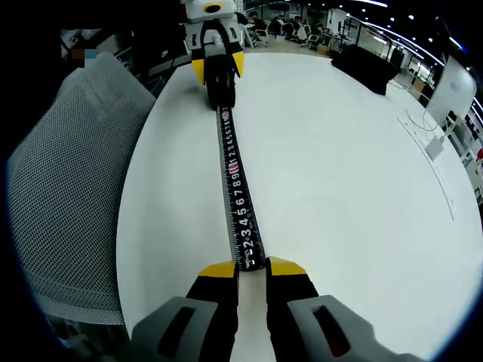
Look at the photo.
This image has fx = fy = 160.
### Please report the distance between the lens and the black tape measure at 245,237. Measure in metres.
Looks like 0.131 m.

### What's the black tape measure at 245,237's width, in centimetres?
I'd estimate 2.3 cm.

